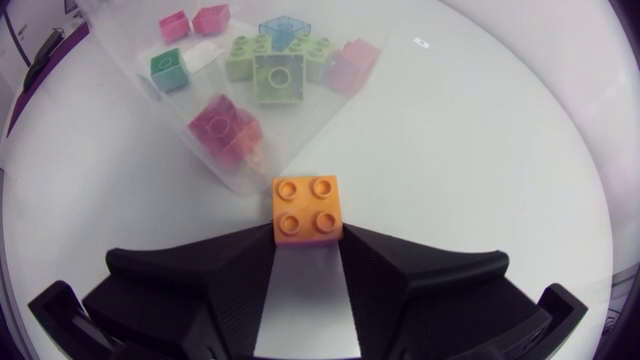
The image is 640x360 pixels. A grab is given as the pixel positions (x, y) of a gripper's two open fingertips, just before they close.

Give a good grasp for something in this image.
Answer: [[140, 83], [203, 72]]

